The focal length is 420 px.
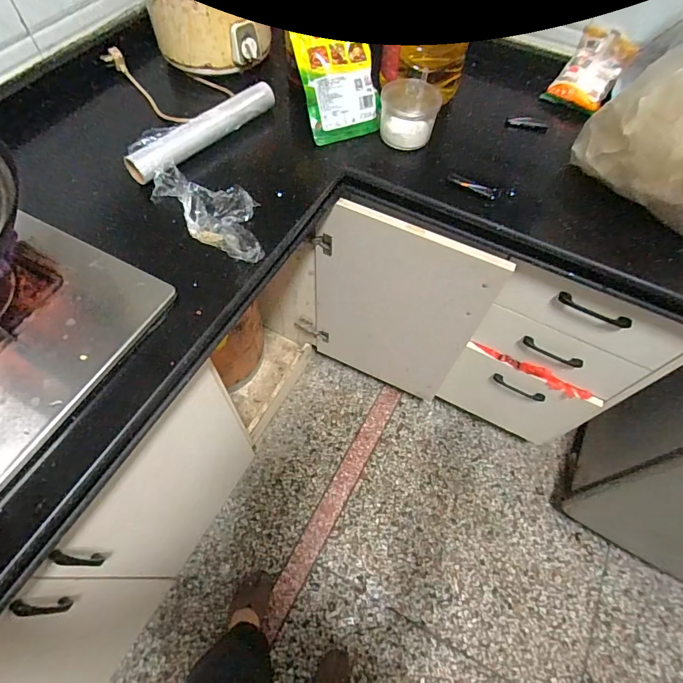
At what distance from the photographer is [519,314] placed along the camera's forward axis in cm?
85.3

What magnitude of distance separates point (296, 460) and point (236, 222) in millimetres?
822

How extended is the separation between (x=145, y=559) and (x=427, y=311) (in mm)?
760

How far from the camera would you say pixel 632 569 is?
3.793 feet

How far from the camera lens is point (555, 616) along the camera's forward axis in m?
1.095

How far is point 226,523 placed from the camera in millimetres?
1172

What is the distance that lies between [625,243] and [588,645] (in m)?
1.021

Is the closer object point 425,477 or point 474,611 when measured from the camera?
point 474,611

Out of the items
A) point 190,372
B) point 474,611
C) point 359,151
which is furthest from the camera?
point 474,611

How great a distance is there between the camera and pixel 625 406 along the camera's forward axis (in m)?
1.023

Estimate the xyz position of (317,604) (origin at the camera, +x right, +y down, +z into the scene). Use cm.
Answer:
(-6.2, 68.6, 108.6)

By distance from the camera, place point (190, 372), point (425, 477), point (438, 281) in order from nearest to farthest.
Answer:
1. point (190, 372)
2. point (438, 281)
3. point (425, 477)

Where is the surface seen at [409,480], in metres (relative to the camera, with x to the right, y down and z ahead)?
(0.204, 0.420, 1.261)

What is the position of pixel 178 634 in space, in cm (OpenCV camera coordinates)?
(-40.7, 73.2, 104.1)

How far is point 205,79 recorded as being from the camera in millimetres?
844

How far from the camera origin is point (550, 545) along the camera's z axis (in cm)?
117.9

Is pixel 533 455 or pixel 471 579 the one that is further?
pixel 533 455

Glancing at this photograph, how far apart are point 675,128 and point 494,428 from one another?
0.975 metres

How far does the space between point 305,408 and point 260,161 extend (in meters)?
0.809

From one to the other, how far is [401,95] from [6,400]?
73.5cm

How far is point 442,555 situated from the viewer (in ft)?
3.807

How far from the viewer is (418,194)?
2.398ft

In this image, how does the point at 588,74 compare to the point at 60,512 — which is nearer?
the point at 60,512
